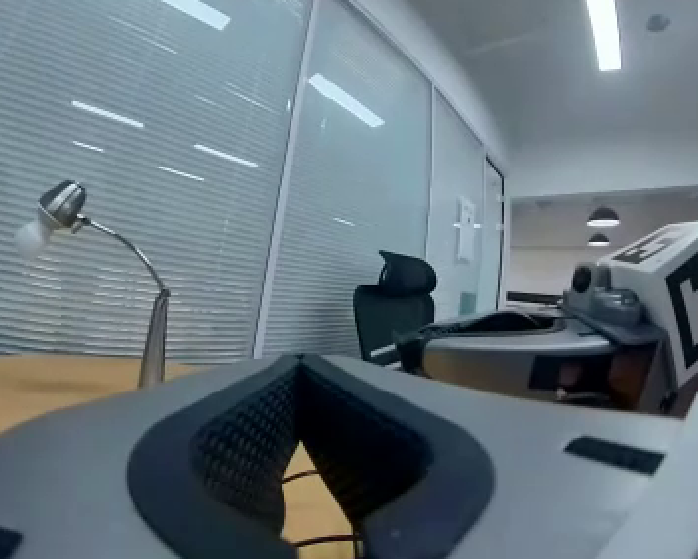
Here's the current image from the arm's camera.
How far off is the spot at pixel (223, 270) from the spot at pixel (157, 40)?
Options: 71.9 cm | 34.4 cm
71.9 cm
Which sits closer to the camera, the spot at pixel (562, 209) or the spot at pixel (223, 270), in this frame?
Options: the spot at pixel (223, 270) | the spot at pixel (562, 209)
the spot at pixel (223, 270)
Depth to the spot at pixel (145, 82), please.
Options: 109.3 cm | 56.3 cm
56.3 cm
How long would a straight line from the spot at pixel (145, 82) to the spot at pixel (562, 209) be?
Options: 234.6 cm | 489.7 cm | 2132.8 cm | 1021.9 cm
489.7 cm
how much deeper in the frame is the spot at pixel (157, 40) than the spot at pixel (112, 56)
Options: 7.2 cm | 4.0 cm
7.2 cm
